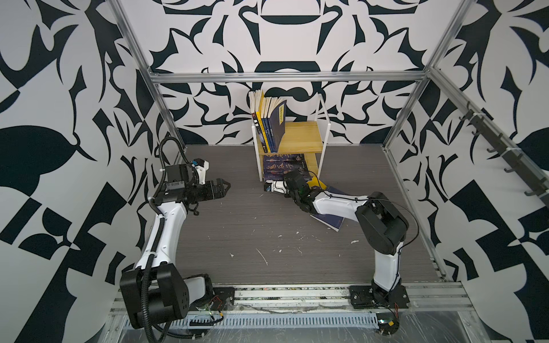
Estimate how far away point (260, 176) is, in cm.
103.9
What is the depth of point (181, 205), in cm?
55.4
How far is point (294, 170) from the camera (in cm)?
76.9
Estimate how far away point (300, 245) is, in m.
0.88
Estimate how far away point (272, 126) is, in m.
0.83
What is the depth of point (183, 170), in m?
0.66
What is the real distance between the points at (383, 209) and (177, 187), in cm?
57.1
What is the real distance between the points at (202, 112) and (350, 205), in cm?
88.7
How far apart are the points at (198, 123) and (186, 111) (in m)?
0.08
